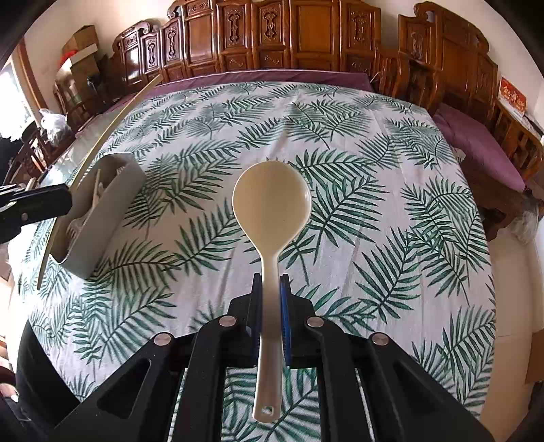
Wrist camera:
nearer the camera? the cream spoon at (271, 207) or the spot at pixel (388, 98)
cream spoon at (271, 207)

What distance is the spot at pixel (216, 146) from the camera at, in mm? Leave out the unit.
326

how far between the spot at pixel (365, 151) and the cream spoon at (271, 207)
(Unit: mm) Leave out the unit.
239

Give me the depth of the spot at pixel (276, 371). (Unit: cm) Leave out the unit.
7.6

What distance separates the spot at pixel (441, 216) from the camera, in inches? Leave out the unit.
8.5

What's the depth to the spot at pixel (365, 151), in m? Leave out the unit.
0.290

